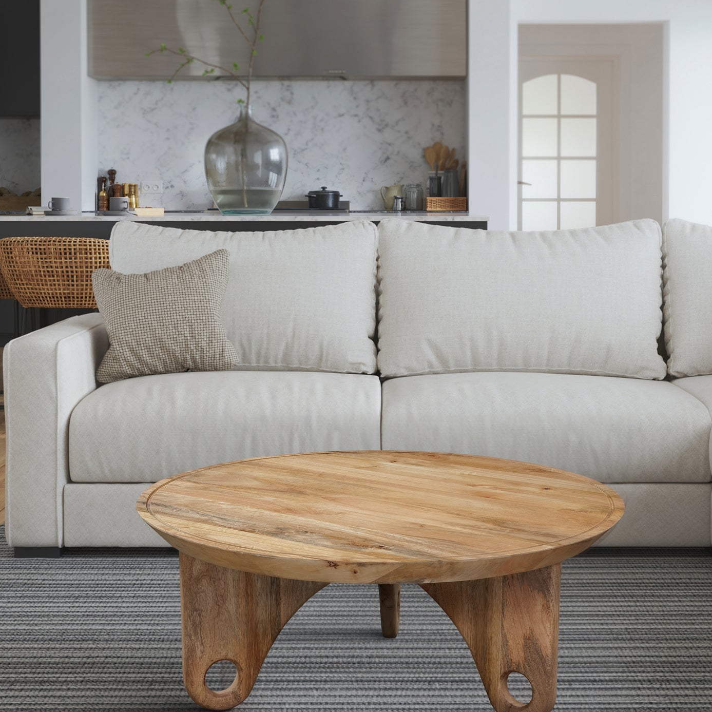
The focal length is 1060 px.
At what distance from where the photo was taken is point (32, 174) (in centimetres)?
771

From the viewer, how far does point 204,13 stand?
6749 millimetres

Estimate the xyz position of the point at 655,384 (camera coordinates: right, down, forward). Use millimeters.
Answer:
(860, 83, 3033)

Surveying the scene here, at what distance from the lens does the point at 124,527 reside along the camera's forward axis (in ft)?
9.17

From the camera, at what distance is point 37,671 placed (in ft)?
6.84

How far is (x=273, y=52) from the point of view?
22.4ft

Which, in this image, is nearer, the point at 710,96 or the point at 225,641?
the point at 225,641

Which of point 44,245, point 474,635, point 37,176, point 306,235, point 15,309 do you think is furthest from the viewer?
point 37,176

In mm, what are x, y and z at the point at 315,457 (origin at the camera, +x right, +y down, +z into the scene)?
(-86, 215, 2260)

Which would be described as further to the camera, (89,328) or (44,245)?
(44,245)

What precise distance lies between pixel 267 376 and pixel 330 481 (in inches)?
40.8

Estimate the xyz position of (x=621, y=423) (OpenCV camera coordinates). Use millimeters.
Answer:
(685, 175, 2722)

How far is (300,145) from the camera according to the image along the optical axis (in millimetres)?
7291

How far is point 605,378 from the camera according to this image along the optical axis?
122 inches

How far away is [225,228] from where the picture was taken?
4987 mm

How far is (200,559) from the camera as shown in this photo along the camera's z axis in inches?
69.1

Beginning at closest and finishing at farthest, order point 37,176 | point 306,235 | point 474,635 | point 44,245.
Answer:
point 474,635 < point 306,235 < point 44,245 < point 37,176

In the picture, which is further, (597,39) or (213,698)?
(597,39)

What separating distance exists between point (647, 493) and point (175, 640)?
1.27 meters

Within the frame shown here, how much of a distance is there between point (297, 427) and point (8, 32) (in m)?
5.35

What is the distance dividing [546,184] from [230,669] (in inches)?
267

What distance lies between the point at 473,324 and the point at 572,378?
0.36 metres

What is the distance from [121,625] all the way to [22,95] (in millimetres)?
5645
